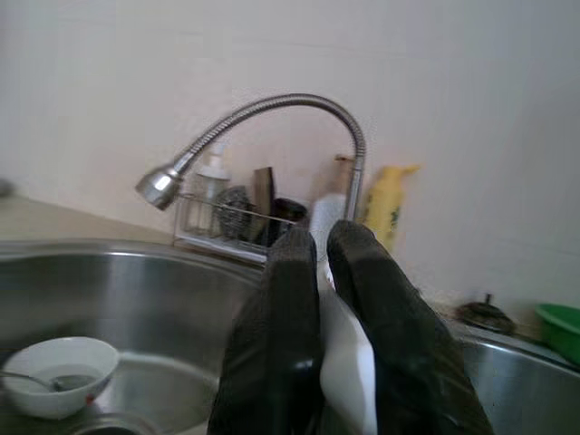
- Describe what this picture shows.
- A gripper with black fingers is over a stainless steel kitchen sink with a flexible metal faucet, a white bowl in the basin, and bottles and cleaning items along the back.
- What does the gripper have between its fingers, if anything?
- It has a smooth white object between its fingers.
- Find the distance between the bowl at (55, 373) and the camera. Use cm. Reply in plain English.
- The estimated depth of the bowl at (55, 373) from the camera is 43.3 cm.
